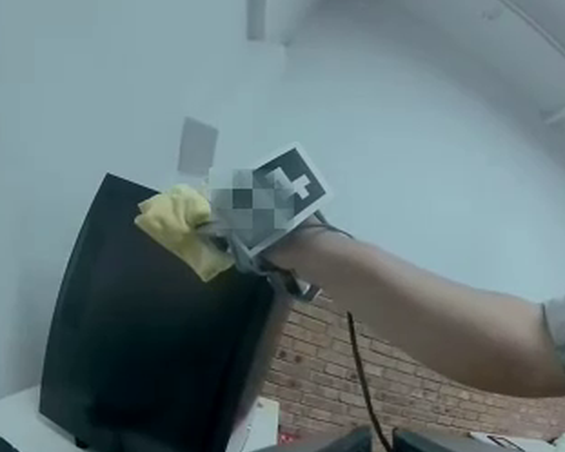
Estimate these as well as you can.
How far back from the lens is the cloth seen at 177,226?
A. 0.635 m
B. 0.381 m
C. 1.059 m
B

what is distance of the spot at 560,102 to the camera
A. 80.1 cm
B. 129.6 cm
B

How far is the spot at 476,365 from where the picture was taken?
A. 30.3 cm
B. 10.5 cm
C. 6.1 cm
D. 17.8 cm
D

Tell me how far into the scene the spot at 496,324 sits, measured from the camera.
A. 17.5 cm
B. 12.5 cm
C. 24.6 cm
A

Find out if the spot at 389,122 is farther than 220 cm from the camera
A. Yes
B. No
B

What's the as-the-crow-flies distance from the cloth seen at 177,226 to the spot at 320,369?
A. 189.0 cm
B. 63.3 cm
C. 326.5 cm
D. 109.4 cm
D

